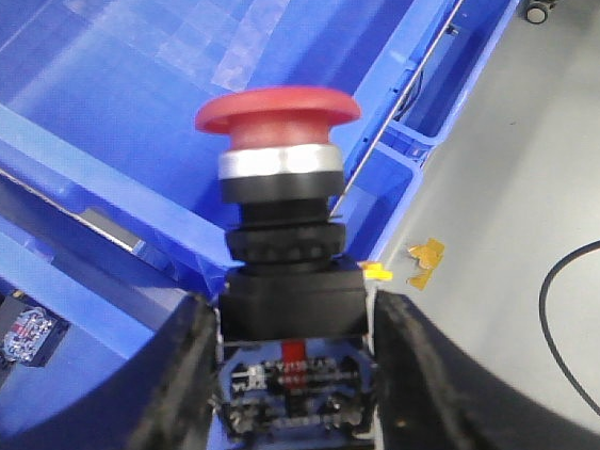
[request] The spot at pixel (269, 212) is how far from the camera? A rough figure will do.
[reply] About 12 cm.
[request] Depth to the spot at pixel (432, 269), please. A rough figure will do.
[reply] About 124 cm.
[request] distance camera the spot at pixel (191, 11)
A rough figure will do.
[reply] About 48 cm.
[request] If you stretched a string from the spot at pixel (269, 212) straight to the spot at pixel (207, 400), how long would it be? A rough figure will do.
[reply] About 4 cm.
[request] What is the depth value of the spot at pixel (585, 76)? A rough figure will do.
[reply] About 144 cm.
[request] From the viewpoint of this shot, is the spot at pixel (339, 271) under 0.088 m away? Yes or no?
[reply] No.
